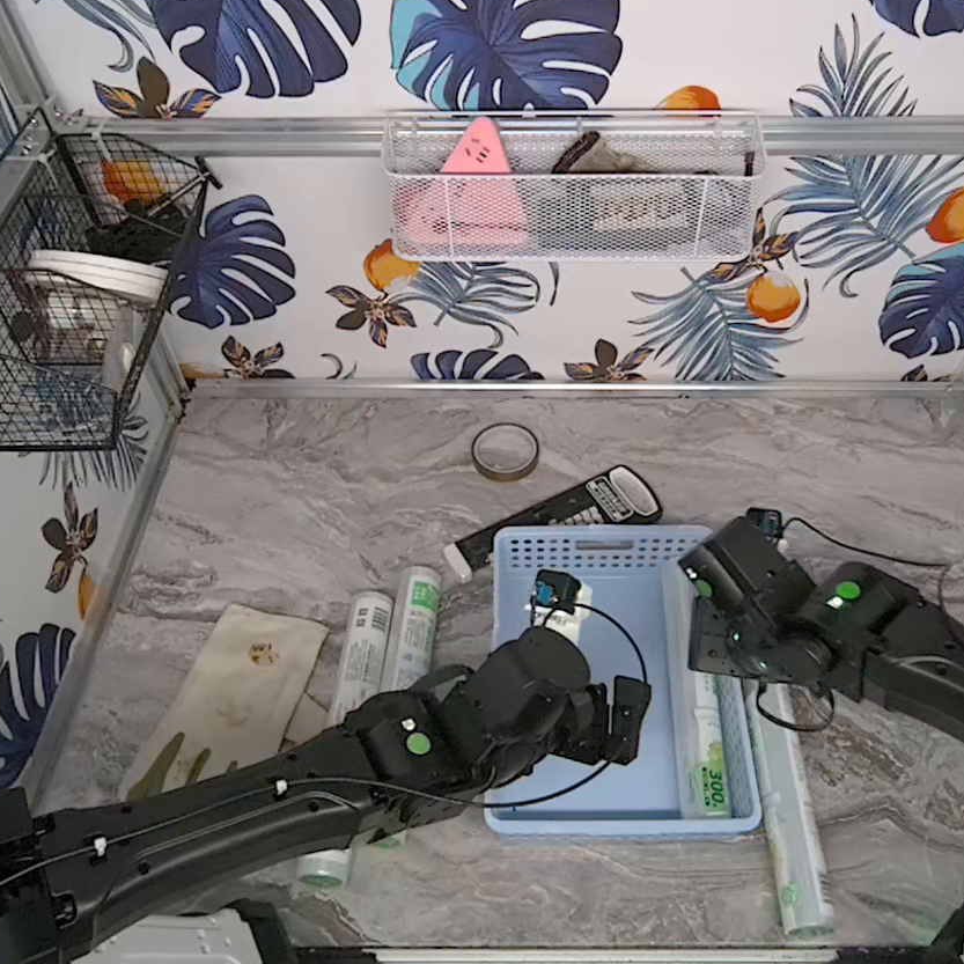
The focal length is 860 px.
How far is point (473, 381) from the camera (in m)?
1.283
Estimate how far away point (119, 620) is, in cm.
100.9
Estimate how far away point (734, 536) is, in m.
0.634
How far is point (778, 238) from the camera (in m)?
1.100
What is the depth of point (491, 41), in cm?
89.9
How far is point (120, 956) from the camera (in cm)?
52.1
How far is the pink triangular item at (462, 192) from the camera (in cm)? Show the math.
Physical size ≈ 12.2 cm
Opposite edges: (462, 132), (462, 252)
Apparent size = 252 - 132 = 120 px
Depth = focal length * physical size / apparent size = 860 * 12.2 / 120 = 87.4 cm
